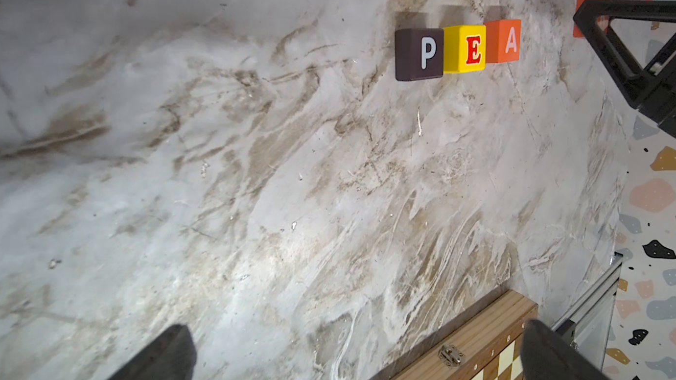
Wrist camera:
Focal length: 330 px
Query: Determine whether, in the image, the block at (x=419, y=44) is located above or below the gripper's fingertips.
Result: above
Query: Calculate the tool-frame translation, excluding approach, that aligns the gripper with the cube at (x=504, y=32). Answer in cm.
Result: right: 11.2 cm, up: 5.1 cm
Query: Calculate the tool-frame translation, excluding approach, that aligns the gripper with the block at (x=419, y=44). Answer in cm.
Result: right: 3.8 cm, up: 5.2 cm
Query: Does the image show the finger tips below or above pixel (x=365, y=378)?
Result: above
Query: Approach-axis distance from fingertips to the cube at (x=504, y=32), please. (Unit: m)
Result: 0.200 m
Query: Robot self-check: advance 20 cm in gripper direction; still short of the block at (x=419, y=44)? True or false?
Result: false
